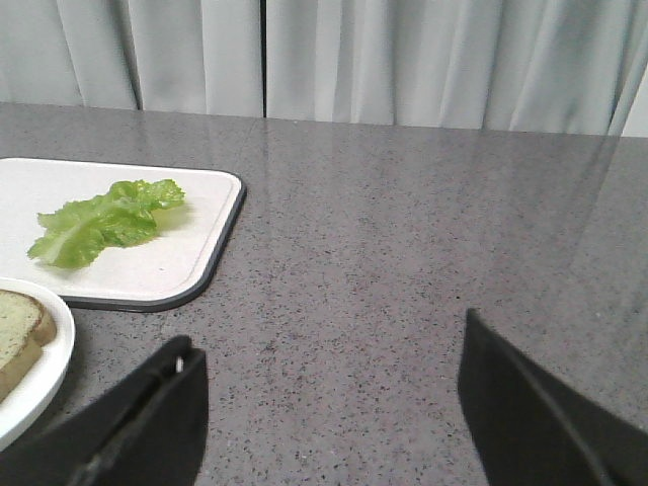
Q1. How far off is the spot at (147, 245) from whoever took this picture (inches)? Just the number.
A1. 18.2

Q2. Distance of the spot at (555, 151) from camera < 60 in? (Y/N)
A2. Y.

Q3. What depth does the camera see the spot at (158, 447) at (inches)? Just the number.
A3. 3.5

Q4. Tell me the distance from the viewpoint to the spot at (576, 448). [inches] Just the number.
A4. 2.7

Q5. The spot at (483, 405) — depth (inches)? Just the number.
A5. 4.0

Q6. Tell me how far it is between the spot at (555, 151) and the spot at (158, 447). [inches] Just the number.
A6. 28.9

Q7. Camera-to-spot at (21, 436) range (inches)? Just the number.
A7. 11.8

